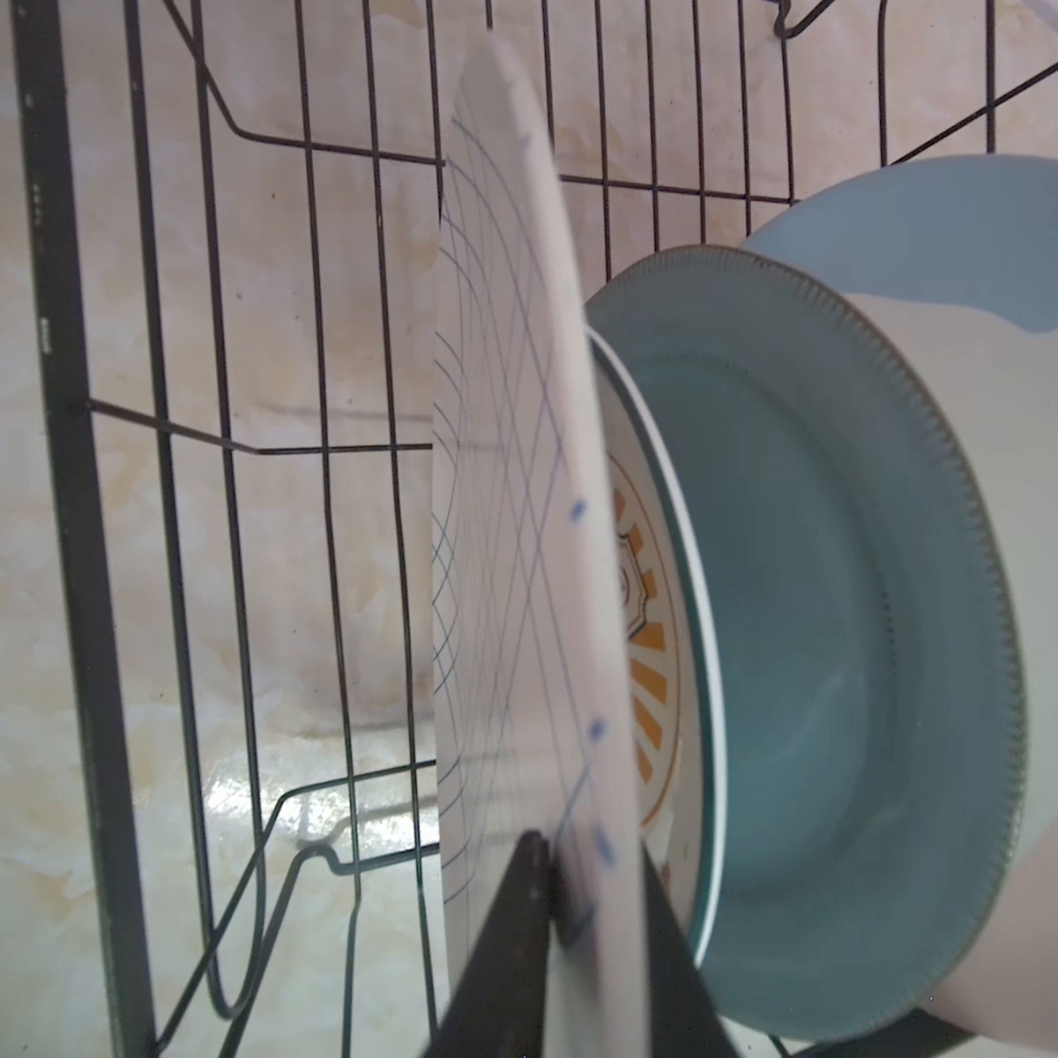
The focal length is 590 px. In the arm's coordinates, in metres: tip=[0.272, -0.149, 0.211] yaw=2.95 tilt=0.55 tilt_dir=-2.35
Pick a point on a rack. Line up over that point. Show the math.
Rack: at (96, 655)
Spot straight below the gripper: (433, 637)
Error right in the image ≈ -0.082 m
Error up in the image ≈ 0.028 m (measured in the arm's xy plane; from this camera angle, the point appears below the landing spot)
Image right, in the arm's axes = (cos(yaw), sin(yaw)) = (cos(2.95), sin(2.95)) = (-0.982, 0.190)
Image up, in the arm's axes = (-sin(yaw), cos(yaw)) = (-0.190, -0.982)
Move = error right × image right + error up × image up = -0.082 × (-0.982, 0.190) + 0.028 × (-0.190, -0.982) = (0.075, -0.043) m
New position = tip + move = (0.272, -0.149) + (0.075, -0.043) = (0.347, -0.192) m
Length of the move = √(0.075² + (-0.043)²) = 0.086 m
Lined up before moving (within 0.02 m)? 0.086 ≥ 0.02, so no
